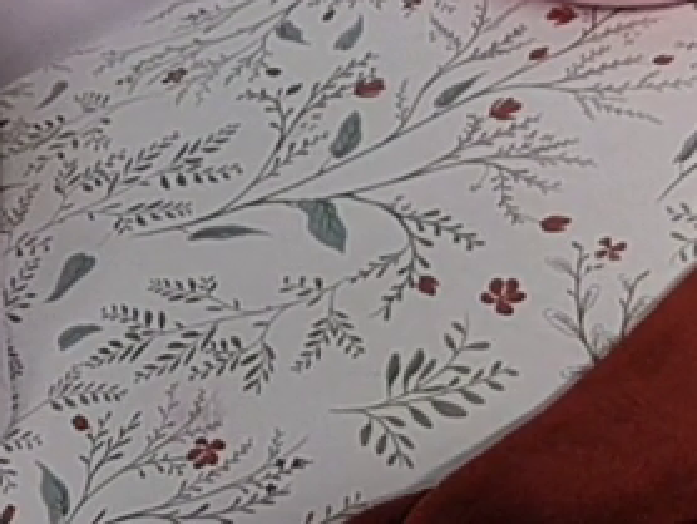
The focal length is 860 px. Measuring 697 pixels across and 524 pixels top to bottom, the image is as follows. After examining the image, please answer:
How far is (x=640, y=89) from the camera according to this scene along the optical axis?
36.7cm

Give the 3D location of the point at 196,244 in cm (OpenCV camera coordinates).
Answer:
(-6.9, -0.8, 38.8)

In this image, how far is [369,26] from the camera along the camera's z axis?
456mm

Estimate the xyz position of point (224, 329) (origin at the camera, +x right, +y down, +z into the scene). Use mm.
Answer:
(-51, 28, 351)

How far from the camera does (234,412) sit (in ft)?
1.065

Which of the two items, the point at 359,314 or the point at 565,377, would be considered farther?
the point at 359,314

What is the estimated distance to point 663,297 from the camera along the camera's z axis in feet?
0.983

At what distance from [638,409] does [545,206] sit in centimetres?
10.6

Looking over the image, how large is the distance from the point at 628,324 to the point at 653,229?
0.045m

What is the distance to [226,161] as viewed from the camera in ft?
1.374

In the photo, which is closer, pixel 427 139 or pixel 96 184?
pixel 427 139

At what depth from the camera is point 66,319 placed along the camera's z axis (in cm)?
38.2

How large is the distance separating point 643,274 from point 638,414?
65mm

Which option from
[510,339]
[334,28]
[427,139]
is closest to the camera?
[510,339]

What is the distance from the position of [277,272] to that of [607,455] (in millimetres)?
164

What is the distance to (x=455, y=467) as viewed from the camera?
28.3 centimetres

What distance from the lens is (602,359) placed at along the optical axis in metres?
0.283

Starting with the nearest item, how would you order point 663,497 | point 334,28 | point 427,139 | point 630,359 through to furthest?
point 663,497, point 630,359, point 427,139, point 334,28

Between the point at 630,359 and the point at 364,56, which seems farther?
the point at 364,56

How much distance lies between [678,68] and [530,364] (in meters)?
0.169

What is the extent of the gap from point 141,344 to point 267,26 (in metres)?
0.217

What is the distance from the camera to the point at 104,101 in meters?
0.488

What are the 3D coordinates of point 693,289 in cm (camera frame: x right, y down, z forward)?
(12.3, 1.0, 28.9)
